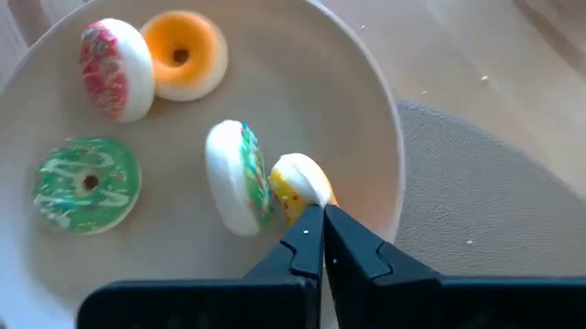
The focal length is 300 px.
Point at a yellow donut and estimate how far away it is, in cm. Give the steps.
Location: (295, 186)
Edge pixels: (275, 195), (323, 173)
Span in pixels = sqrt((323 - 275)^2 + (195 - 173)^2) = 53 px
Actual span: about 2.1 cm
Depth = focal length * actual span / span in pixels = 300 * 2.1 / 53 = 11.9 cm
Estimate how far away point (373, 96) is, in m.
0.135
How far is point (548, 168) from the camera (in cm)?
15.3
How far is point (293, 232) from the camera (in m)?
0.081
